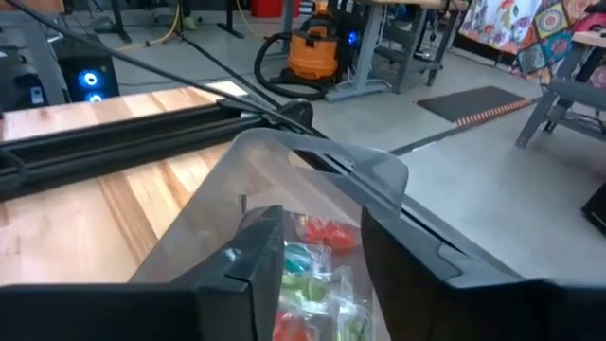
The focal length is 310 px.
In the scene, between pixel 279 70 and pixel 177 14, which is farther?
pixel 177 14

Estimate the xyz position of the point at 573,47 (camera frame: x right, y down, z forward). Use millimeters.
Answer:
(1865, -815, 2090)

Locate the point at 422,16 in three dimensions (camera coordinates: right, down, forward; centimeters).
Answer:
(104.2, -129.0, 262.4)

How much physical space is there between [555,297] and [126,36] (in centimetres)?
408.2

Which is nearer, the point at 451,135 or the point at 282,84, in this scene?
the point at 451,135

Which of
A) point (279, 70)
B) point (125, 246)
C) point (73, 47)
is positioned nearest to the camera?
point (125, 246)

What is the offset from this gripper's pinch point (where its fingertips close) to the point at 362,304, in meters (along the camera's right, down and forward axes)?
(0.030, 0.074, 0.098)

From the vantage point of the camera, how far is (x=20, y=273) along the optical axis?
21.6cm

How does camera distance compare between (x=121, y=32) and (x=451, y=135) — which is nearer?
(x=451, y=135)

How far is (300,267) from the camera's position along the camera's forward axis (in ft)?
0.75

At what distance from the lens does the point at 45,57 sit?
1.09 meters

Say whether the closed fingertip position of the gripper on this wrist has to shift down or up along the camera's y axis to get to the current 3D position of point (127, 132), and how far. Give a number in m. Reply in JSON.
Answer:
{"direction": "up", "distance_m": 0.059}

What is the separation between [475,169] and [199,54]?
2748 millimetres

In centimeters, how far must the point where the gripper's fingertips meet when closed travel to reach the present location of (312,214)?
17.4

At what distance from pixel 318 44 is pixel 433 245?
2.74 metres

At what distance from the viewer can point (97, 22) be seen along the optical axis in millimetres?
3523

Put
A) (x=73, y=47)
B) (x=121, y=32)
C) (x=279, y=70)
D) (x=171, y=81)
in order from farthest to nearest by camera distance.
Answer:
1. (x=121, y=32)
2. (x=279, y=70)
3. (x=171, y=81)
4. (x=73, y=47)

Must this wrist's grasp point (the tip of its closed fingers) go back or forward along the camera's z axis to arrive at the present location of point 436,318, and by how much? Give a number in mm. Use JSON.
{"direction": "back", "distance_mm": 47}

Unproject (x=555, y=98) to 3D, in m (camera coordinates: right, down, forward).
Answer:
(1.813, -0.484, 2.173)

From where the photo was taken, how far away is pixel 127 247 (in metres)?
0.24

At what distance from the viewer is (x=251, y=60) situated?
319.9cm

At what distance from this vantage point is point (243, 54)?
3.32m

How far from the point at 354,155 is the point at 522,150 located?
8.629 ft

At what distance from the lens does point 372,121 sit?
2.39m

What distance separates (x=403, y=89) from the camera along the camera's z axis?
9.996ft

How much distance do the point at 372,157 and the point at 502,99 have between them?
358.9cm

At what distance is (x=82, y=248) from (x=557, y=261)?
1.87 metres
